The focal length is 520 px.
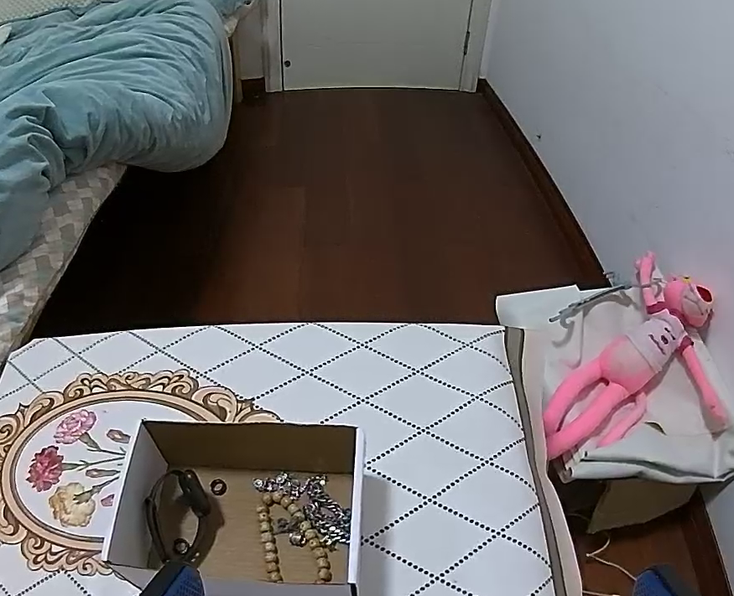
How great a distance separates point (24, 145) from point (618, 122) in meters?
1.158

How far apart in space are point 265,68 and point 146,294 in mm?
1345

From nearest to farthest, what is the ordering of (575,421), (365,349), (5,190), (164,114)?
(365,349) < (5,190) < (575,421) < (164,114)

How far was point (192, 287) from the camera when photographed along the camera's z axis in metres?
1.242

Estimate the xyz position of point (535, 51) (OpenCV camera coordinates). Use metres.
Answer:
(0.531, -0.867, 1.555)

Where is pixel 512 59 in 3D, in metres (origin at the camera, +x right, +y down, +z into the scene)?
(0.519, -0.946, 1.789)

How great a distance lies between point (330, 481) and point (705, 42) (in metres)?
0.941

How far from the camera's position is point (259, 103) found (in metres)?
2.097

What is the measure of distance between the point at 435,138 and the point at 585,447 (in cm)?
140.7

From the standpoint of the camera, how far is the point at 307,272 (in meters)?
1.271

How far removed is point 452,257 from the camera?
1.328 m

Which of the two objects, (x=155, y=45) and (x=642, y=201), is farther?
(x=155, y=45)

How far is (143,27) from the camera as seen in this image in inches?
47.66

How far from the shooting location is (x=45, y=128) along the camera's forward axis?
2.144 feet

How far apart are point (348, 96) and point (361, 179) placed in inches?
29.19

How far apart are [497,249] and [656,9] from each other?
0.764 m

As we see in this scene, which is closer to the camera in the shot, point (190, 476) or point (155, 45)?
point (190, 476)

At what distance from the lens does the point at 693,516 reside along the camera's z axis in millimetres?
739

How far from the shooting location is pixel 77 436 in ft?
1.423

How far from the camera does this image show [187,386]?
47.6 centimetres

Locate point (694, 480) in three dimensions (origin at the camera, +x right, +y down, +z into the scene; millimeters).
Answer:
(509, 262, 651)

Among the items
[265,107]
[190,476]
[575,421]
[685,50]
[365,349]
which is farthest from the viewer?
[265,107]

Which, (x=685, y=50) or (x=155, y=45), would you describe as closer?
(x=685, y=50)
